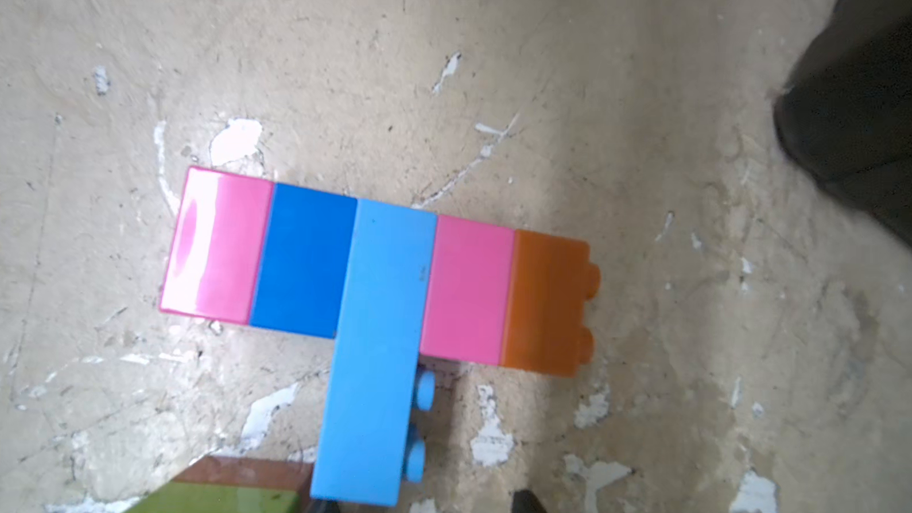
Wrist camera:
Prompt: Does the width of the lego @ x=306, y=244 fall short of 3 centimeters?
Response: yes

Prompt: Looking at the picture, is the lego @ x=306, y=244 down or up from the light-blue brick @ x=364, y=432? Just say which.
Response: up

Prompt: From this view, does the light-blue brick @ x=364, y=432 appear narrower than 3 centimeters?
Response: yes

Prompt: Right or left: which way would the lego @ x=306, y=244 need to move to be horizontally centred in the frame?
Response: right

